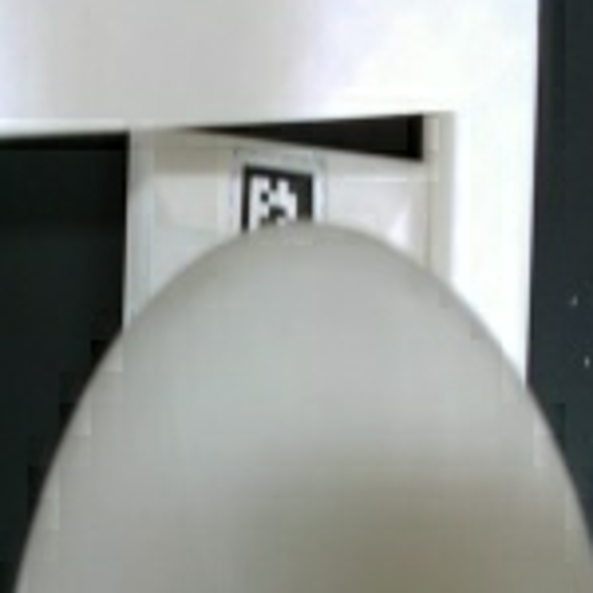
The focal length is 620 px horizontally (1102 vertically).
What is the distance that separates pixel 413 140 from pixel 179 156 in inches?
2.68

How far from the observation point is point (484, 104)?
0.161 m

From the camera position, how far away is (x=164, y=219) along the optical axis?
176mm

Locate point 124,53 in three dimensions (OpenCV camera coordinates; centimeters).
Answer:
(-4.2, -3.3, 15.1)

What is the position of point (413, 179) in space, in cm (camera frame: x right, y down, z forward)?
(3.3, -1.9, 18.0)

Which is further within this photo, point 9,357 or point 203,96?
point 9,357

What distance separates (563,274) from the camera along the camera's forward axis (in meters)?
0.197

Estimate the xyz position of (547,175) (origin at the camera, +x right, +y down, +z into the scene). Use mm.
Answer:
(75, -20, 194)

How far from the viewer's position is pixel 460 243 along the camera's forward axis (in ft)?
0.540

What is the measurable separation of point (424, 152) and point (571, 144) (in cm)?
4.7

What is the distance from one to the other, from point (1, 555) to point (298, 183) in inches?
4.61

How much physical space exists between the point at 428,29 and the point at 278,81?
37 millimetres

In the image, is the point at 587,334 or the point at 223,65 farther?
the point at 587,334

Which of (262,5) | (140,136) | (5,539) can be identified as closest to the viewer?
(262,5)

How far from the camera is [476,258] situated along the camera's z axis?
0.165 meters

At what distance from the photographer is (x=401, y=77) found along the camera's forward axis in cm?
15.8

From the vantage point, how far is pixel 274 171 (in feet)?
0.586

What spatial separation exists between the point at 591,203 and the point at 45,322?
0.548ft

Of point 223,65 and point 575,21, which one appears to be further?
point 575,21

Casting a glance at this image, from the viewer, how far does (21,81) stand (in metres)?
0.150

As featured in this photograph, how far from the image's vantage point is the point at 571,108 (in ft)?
0.629

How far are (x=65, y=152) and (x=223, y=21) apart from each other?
6.1 cm

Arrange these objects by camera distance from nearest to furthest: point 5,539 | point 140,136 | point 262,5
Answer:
point 262,5
point 140,136
point 5,539
